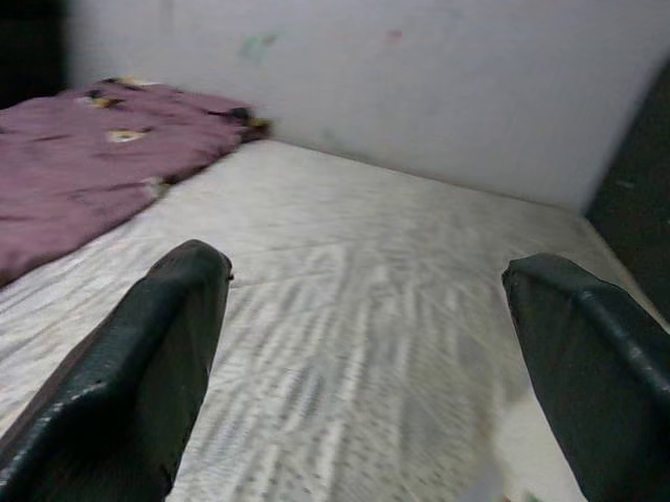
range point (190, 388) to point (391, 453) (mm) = 488
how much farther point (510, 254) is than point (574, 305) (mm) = 926
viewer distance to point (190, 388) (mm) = 77
